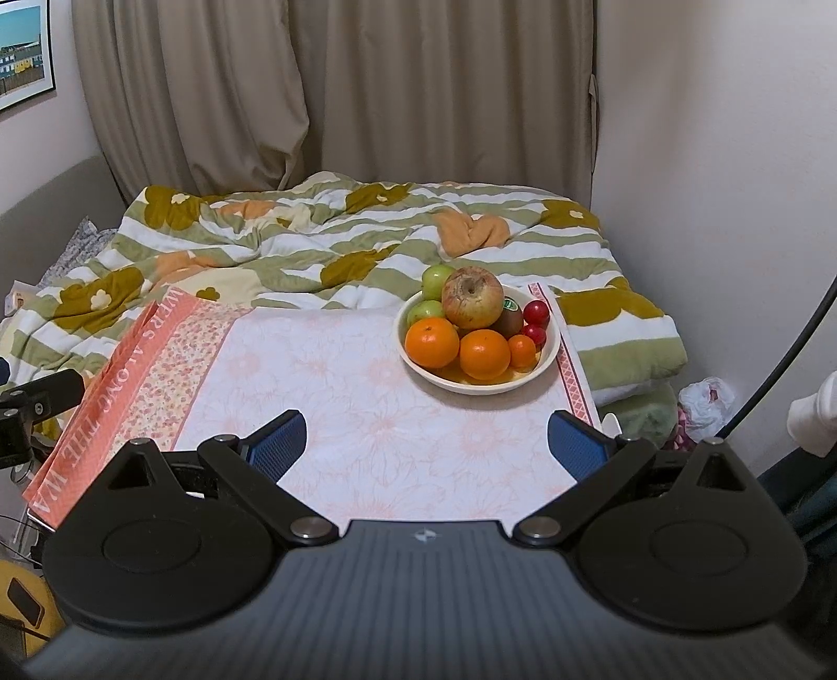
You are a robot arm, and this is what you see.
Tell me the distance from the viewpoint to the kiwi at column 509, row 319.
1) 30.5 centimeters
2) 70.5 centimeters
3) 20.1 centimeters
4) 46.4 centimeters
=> 4
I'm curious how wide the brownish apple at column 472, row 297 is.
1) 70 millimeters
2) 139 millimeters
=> 1
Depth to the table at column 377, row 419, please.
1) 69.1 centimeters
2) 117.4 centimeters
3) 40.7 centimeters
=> 3
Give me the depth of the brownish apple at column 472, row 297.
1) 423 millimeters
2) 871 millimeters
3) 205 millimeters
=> 1
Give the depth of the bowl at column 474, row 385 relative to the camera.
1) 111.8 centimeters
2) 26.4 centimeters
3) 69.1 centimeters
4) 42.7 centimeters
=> 4
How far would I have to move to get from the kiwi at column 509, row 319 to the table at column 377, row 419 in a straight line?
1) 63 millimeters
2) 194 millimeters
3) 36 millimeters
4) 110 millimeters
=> 2
